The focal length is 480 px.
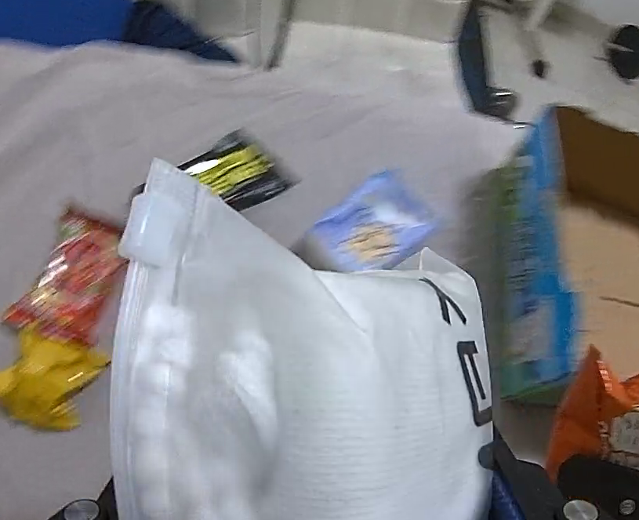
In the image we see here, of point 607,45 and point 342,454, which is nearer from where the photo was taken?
point 342,454

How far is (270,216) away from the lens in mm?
408

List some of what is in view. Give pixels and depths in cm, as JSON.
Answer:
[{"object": "puffy white zip pouch", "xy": [301, 430], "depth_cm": 8.0}]

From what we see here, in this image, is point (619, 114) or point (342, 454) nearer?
point (342, 454)

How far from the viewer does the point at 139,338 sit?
0.236ft

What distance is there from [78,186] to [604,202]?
0.542 m

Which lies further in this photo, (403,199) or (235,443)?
(403,199)

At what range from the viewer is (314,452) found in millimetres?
80

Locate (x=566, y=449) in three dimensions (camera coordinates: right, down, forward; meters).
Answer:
(0.087, 0.066, 0.144)

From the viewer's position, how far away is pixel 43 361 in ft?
0.988

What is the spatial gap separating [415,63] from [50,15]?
29.26 inches

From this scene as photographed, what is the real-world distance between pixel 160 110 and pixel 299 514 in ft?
1.446

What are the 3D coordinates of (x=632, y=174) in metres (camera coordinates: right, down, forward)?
(0.333, -0.096, 0.432)

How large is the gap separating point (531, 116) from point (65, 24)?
1530mm

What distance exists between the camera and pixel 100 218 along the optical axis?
1.227 ft

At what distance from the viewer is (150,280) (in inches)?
2.99

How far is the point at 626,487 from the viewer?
0.345 ft

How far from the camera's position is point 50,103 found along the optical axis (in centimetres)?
42.2
